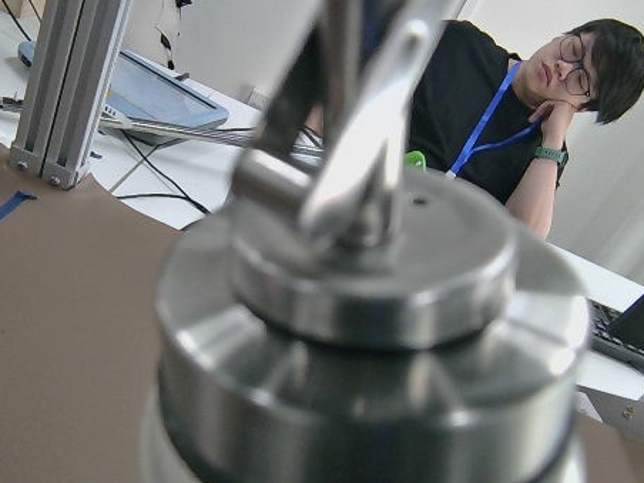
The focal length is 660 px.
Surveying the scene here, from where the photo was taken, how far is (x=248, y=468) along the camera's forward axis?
148 millimetres

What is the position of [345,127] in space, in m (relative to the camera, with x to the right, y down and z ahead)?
(0.005, -0.025, 0.145)

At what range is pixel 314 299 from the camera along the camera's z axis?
0.144 metres

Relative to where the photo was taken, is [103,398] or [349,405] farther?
[103,398]

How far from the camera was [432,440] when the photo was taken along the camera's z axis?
0.143 meters

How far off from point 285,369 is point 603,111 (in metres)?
1.476

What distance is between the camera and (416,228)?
166mm

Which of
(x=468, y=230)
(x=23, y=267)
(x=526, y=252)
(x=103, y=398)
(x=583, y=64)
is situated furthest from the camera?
(x=583, y=64)

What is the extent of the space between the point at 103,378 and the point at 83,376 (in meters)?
0.014

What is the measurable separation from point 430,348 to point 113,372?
352 mm

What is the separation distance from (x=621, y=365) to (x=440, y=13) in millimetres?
1005

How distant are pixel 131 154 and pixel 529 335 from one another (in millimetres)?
839

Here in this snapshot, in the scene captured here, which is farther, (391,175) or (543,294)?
(543,294)

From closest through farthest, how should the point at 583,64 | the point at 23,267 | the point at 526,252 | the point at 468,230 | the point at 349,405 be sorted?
the point at 349,405, the point at 468,230, the point at 526,252, the point at 23,267, the point at 583,64

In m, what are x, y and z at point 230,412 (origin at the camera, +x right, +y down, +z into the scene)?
(-0.020, 0.038, 0.146)

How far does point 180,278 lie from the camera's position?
0.550ft

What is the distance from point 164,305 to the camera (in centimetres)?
16.1

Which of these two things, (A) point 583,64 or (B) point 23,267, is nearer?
(B) point 23,267

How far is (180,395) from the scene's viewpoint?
155mm

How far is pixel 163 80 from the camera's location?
1.129 m

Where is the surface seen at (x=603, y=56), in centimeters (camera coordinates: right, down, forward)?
(57.4, -37.9, 139.0)

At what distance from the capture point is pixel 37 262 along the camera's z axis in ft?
1.664

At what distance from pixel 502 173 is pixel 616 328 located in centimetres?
82.9
